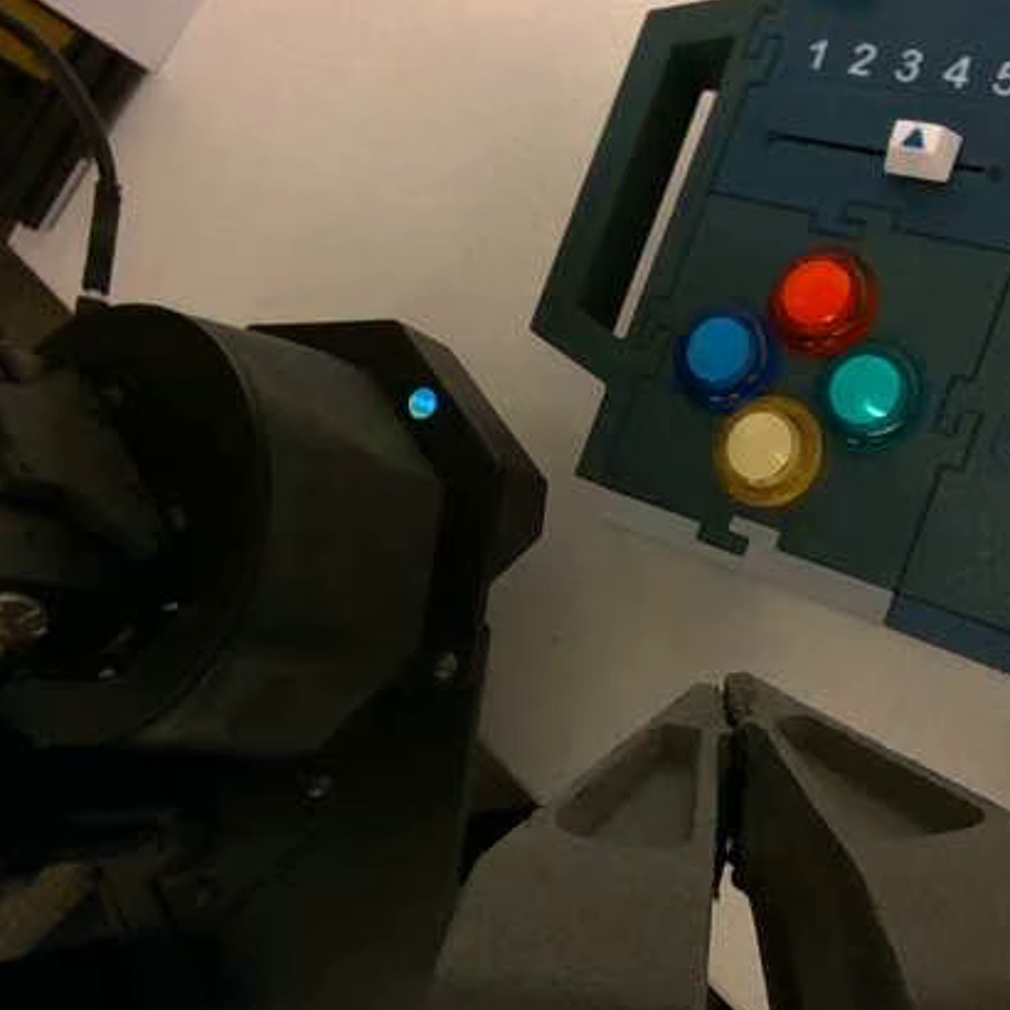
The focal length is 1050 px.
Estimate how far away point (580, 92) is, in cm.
46.7
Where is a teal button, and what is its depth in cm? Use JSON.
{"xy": [868, 390], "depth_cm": 29.2}
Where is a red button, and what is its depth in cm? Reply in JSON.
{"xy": [826, 299], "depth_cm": 30.2}
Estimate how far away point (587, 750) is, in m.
0.407
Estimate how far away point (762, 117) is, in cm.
32.9
